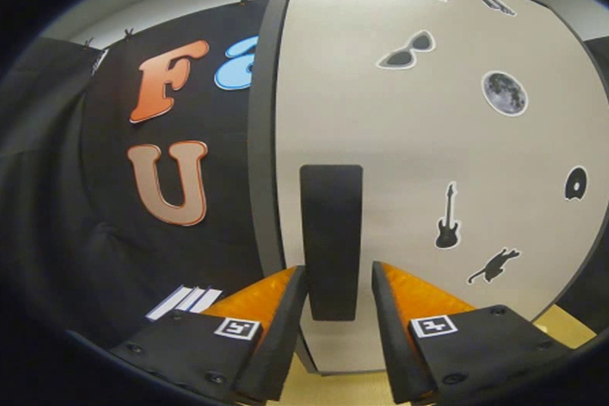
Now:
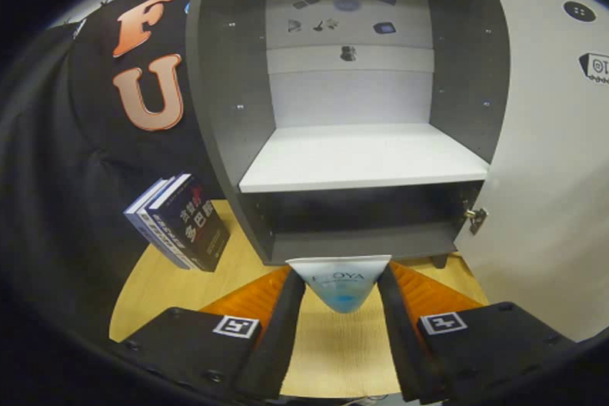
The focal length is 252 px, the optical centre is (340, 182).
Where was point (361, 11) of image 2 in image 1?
hidden
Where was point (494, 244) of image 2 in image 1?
hidden
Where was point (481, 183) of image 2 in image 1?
hidden
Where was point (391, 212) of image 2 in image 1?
hidden
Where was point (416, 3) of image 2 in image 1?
hidden
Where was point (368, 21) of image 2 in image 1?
hidden
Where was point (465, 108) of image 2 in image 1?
hidden
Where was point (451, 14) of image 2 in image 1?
hidden
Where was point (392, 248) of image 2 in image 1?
hidden
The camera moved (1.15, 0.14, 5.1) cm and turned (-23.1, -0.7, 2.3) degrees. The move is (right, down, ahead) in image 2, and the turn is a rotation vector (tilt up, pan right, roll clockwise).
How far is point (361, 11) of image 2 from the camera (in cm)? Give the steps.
Match in image 1: hidden, so can't triangulate
Depth by eye ≈ 43.3 cm
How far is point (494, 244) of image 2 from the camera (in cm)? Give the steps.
Match in image 1: hidden, so can't triangulate
Depth by eye ≈ 31.3 cm
